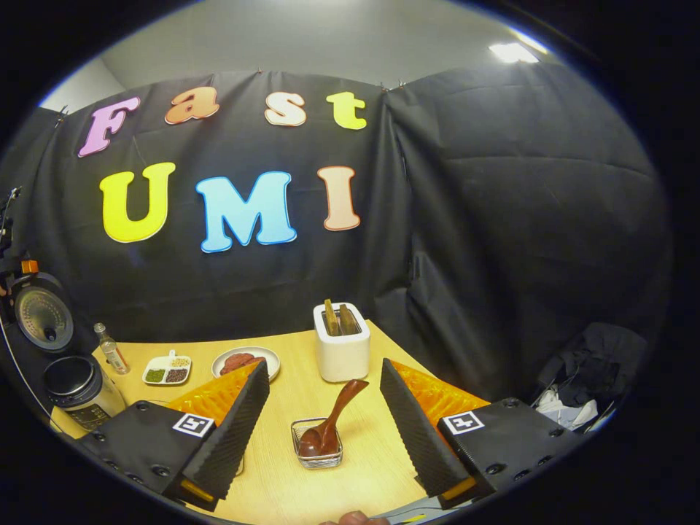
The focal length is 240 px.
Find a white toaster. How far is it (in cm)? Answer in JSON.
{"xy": [340, 350], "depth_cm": 51.0}
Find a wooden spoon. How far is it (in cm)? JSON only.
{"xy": [329, 423], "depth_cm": 30.1}
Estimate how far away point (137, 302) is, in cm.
71.3
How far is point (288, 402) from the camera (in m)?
0.474
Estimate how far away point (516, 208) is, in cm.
57.7
